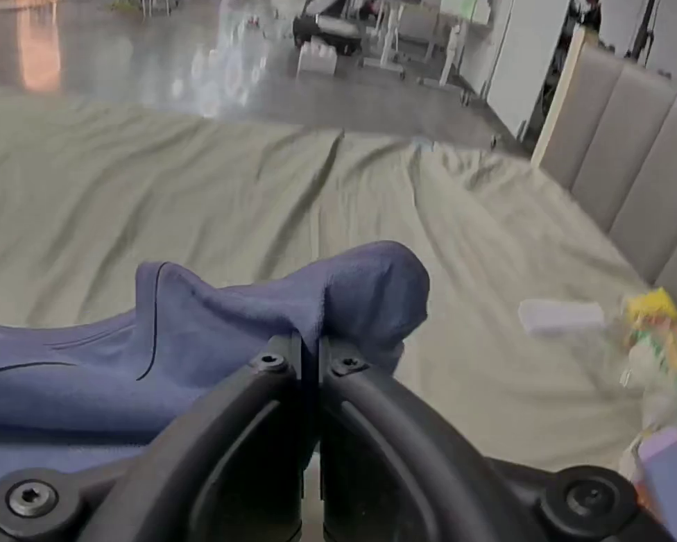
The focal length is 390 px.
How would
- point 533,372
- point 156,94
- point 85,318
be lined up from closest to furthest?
1. point 85,318
2. point 533,372
3. point 156,94

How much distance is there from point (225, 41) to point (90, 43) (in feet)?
4.561

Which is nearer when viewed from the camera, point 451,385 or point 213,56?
point 451,385

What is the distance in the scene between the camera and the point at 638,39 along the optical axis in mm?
879

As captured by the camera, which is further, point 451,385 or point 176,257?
point 176,257

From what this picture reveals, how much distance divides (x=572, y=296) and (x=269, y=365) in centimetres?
59.4

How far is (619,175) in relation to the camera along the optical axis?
662mm

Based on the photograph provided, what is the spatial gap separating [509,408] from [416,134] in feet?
7.170

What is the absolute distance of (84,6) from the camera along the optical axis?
385.5cm

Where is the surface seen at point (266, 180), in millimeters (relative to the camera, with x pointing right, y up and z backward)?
(-122, 150, -639)

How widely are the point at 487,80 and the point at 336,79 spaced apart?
4.410 ft

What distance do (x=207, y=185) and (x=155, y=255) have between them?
0.181m

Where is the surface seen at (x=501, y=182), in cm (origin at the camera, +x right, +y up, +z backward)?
(36.3, 18.0, -80.9)

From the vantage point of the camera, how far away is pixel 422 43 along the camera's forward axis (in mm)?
4570

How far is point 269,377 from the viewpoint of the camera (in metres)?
0.090

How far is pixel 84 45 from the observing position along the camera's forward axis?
8.797ft

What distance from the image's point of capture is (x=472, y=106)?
3.086 metres

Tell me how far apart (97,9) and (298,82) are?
3768 millimetres

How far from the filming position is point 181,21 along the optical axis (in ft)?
12.469

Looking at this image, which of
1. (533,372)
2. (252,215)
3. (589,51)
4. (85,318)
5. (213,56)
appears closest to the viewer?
(85,318)

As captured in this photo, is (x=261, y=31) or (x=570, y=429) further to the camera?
(x=261, y=31)

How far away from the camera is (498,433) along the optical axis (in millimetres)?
376

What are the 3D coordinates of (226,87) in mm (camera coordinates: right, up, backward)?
(-770, 1232, -2402)
